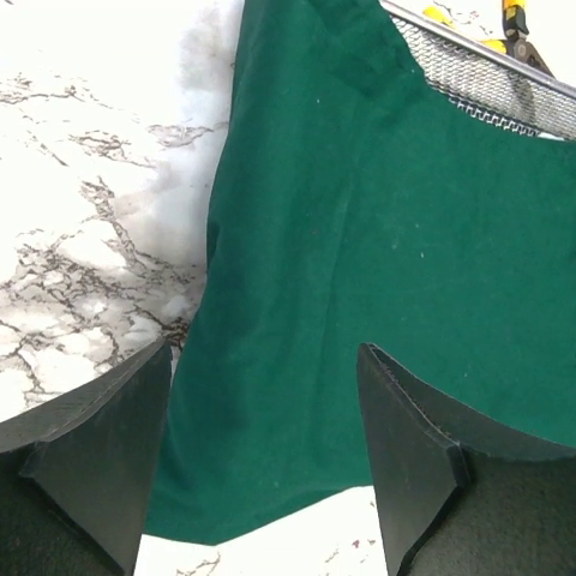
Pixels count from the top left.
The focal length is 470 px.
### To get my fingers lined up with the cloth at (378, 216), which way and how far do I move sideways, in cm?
Something like 6.8 cm to the right.

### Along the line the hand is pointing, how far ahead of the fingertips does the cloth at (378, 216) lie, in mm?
The cloth at (378, 216): 152 mm.

